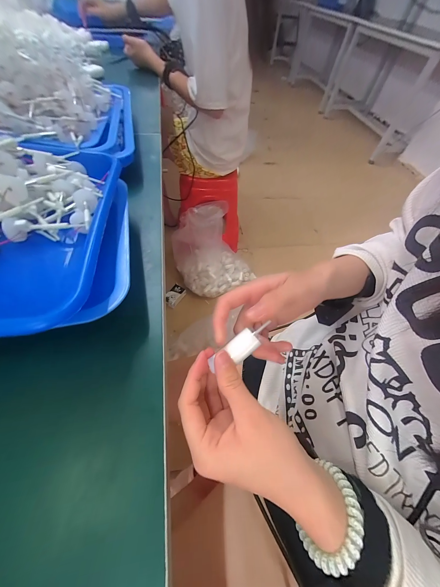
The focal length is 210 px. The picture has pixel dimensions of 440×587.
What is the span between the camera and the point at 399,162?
1964 millimetres

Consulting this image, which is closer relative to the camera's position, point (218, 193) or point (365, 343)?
point (365, 343)

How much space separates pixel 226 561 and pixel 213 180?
3.521 ft

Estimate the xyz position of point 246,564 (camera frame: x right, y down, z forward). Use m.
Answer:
(0.031, 0.320, 0.252)

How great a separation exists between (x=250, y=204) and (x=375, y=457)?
1.613 metres

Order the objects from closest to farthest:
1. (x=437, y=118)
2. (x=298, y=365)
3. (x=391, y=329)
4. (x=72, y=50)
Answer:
(x=391, y=329) < (x=298, y=365) < (x=72, y=50) < (x=437, y=118)

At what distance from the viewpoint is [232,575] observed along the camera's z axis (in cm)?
24.4

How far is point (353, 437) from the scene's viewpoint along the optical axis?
0.751ft

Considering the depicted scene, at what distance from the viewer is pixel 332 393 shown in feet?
0.884

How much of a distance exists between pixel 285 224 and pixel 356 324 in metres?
1.648

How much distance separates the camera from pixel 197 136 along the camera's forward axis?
2.693ft

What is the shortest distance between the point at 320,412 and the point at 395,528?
0.389ft

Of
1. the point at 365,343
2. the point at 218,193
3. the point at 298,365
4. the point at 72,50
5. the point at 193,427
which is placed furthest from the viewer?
the point at 218,193

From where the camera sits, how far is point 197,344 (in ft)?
2.616

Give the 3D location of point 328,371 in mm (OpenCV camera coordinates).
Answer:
(144, 102, 282)

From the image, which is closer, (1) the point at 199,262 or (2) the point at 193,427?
(2) the point at 193,427

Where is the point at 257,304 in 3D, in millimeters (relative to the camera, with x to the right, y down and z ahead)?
(32, 10, 182)

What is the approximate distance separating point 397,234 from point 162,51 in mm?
1316

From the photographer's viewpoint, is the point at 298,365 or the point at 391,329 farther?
the point at 298,365

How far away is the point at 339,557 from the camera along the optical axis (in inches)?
5.24

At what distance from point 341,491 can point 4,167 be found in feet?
1.338

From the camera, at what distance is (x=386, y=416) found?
0.658ft

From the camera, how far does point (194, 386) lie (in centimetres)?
17.2
